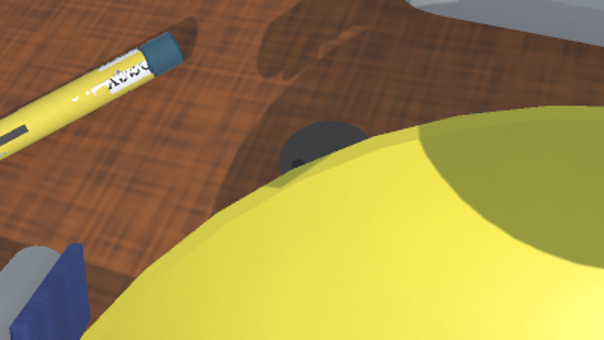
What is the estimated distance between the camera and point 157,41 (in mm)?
221

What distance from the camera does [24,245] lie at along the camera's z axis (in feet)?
0.648

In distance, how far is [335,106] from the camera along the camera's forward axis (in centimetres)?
20.9

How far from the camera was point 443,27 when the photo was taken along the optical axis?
0.220 metres

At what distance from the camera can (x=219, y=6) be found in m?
0.243

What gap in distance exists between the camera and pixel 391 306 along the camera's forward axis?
144 mm

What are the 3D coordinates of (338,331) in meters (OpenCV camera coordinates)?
(0.007, 0.032, 0.143)

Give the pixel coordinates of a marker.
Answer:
(24, 126)

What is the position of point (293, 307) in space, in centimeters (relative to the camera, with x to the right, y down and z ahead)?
(-0.2, 2.7, 13.9)

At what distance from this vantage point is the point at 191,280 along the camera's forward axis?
0.406 feet

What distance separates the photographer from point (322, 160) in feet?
0.418
